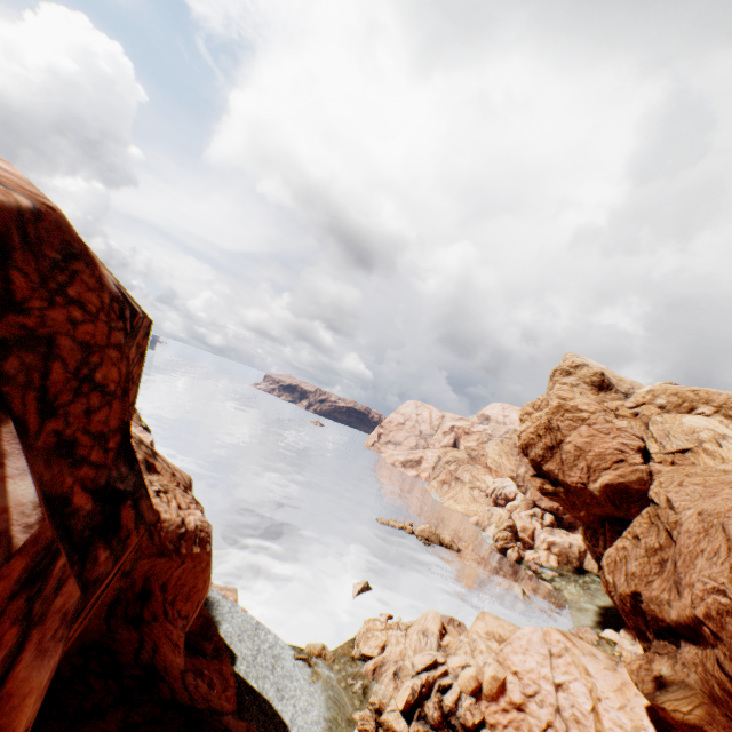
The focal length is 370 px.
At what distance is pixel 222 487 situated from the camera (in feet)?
197

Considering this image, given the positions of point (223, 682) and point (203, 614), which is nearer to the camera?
point (223, 682)

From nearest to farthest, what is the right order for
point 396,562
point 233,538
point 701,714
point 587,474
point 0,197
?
1. point 0,197
2. point 701,714
3. point 233,538
4. point 587,474
5. point 396,562

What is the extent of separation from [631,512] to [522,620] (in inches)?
854

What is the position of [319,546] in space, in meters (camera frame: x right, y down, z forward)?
(-6.61, 25.72, 52.25)

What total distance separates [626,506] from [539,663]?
3035 cm

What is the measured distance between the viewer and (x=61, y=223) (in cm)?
562

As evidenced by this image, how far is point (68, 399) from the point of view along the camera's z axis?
4.86 meters

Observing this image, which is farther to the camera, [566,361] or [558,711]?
[566,361]

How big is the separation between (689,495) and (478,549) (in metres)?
62.6

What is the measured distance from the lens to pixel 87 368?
5.27 meters

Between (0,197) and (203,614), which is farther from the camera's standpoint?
(203,614)

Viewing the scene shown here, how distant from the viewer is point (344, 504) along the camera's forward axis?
74.2 m

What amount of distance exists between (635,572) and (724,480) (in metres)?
7.89

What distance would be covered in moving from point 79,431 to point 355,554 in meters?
55.8

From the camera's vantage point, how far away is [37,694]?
365 cm

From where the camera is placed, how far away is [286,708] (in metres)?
24.3

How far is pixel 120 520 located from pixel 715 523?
2613 cm

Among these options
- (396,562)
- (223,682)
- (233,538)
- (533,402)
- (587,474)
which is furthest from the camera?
(533,402)

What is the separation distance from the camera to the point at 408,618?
4253 centimetres

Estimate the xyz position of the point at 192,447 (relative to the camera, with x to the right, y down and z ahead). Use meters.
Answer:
(-35.39, 16.70, 74.75)

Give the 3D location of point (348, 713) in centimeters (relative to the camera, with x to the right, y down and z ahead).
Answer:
(-127, 2484, 2619)

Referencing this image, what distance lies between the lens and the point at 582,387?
209 ft
